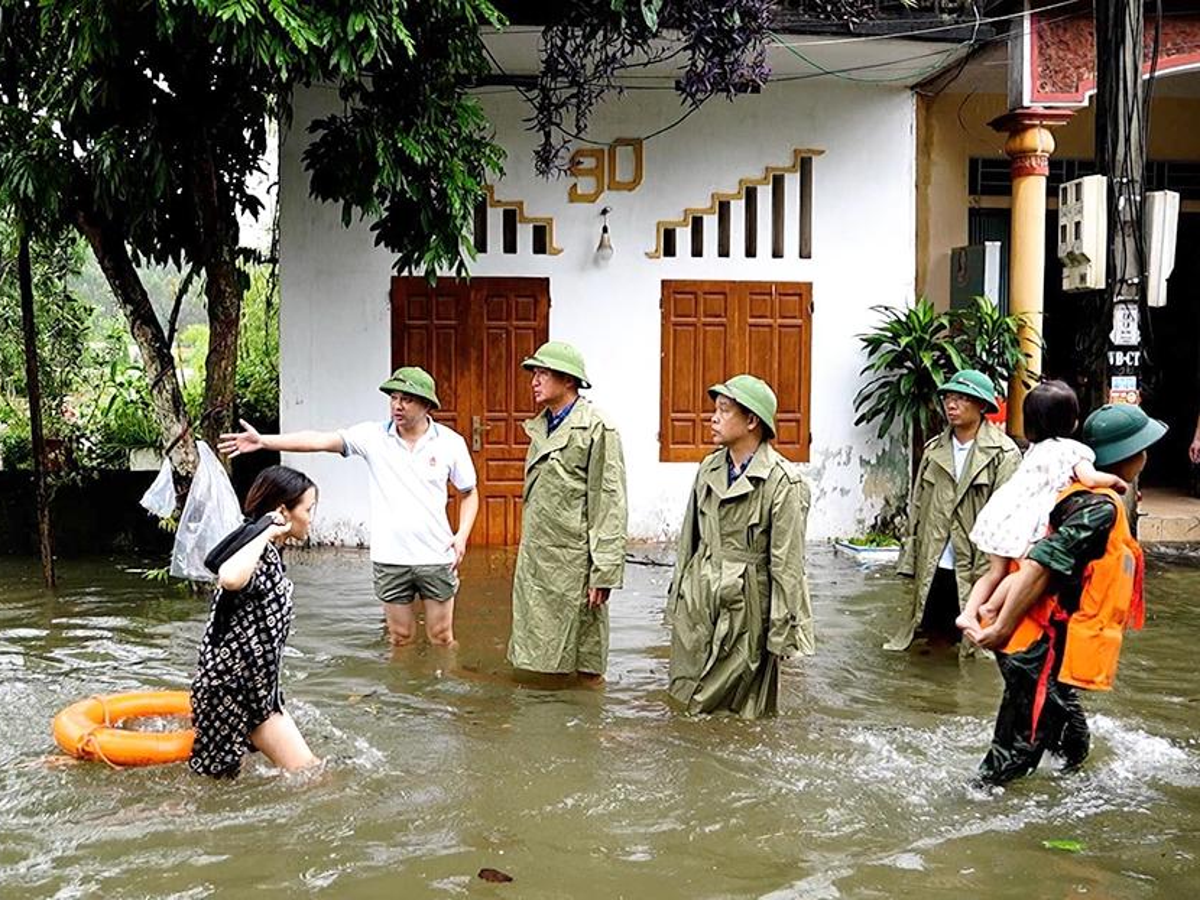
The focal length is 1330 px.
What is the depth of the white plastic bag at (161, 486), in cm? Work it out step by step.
Edges: (170, 460), (142, 507)
True size ≈ 35.3 cm
Apparent size = √((170 − 142)² + (507 − 460)²) = 55 px
Distance = focal length × true size ÷ apparent size = 1330 × 35.3 ÷ 55 = 853.6 cm
